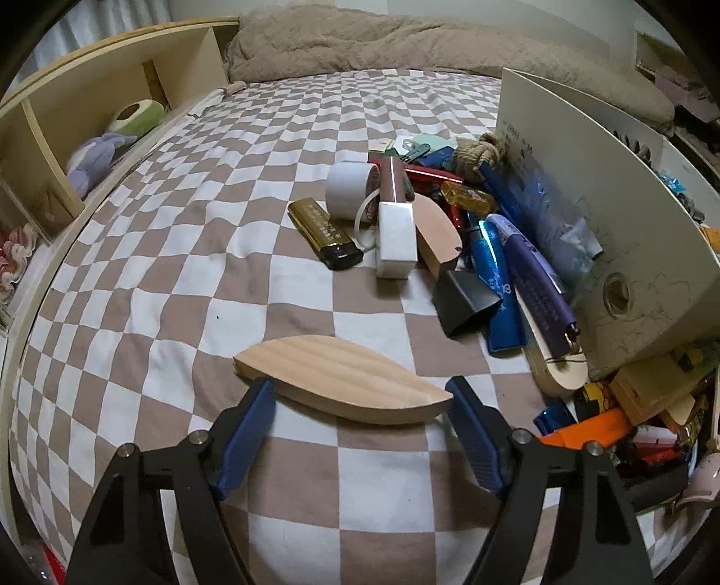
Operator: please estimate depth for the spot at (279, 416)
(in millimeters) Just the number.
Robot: 119
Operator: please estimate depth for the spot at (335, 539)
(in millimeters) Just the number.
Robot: 85
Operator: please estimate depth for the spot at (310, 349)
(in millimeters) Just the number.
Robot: 124
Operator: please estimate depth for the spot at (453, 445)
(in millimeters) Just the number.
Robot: 109
